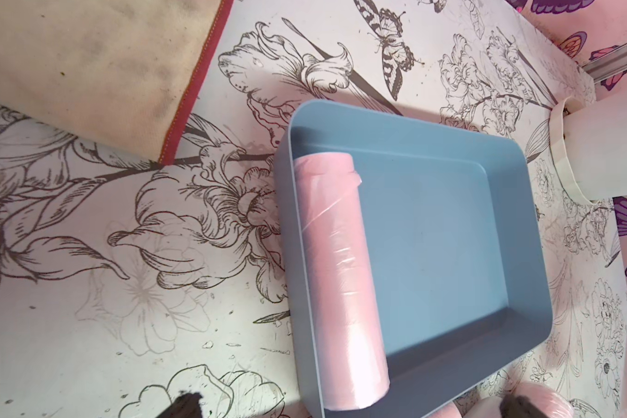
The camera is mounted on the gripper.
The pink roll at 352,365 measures 1.4 inches across.
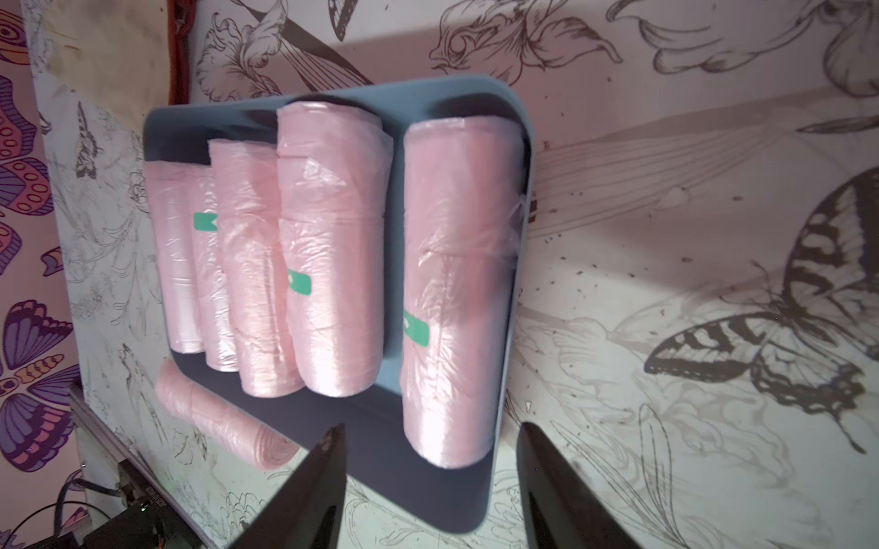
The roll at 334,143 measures 1.9 inches across.
